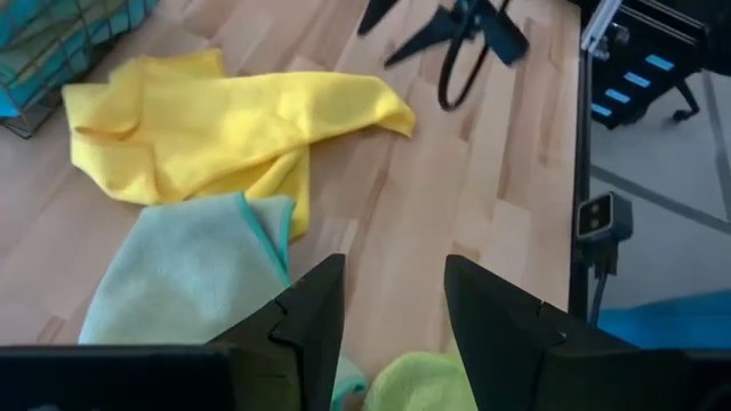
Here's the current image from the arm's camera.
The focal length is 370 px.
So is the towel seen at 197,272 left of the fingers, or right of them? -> left
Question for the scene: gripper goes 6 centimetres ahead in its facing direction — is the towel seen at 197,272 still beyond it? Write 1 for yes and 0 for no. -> 1
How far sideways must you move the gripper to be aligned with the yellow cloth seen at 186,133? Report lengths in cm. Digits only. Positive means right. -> -17.4
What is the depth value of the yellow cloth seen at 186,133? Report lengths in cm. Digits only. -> 33.1
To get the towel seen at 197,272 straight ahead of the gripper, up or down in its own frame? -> down
